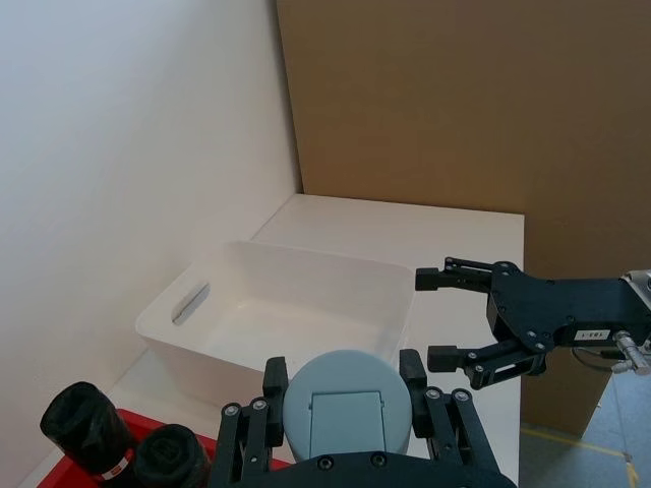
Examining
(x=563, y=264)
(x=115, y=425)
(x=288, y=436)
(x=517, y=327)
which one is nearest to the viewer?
(x=288, y=436)

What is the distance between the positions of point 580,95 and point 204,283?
2.168 ft

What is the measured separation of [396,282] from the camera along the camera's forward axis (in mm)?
515

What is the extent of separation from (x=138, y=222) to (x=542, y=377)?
998 mm

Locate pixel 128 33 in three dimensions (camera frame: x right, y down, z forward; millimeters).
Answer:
(-250, -258, 499)

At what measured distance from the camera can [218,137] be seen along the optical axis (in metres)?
0.69

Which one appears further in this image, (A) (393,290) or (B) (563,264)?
(B) (563,264)

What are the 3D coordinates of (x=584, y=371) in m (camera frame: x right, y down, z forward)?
(0.614, 0.319, 0.949)

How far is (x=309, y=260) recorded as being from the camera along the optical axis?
54.3 centimetres

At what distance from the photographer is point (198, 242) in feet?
2.18

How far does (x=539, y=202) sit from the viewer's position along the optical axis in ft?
2.51

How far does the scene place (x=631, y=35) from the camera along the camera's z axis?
1.922 ft

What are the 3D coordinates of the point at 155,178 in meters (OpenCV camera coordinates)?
(-0.244, -0.085, 0.566)

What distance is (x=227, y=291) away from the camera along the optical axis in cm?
60.1

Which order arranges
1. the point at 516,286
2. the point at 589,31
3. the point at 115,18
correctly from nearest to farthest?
the point at 516,286 → the point at 115,18 → the point at 589,31

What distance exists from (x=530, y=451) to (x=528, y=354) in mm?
1042

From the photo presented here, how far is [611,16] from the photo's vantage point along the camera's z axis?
0.58 m

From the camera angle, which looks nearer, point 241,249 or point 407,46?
point 241,249

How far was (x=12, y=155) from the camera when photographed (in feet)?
1.29

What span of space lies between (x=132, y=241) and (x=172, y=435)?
32.8 cm

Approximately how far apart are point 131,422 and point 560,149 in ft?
2.49

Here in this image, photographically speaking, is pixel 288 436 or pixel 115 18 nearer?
pixel 288 436

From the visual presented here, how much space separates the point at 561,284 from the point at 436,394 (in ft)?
0.59
